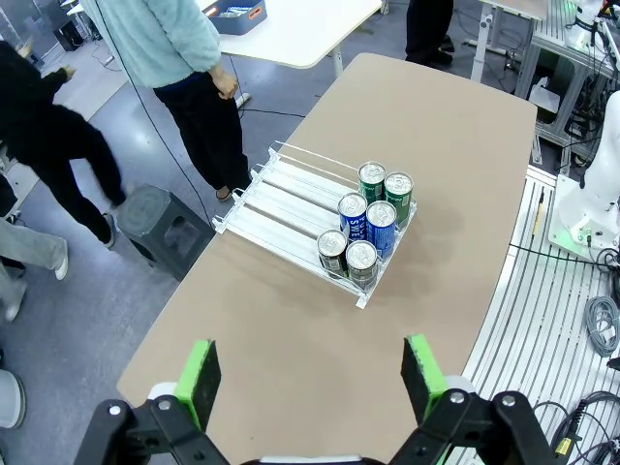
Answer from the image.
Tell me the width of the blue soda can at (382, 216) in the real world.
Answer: approximately 4.9cm
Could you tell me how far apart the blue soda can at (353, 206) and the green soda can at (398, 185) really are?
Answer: approximately 9.2cm
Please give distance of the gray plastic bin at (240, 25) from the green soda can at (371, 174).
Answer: approximately 101.7cm
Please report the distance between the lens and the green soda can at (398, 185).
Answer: approximately 60.2cm
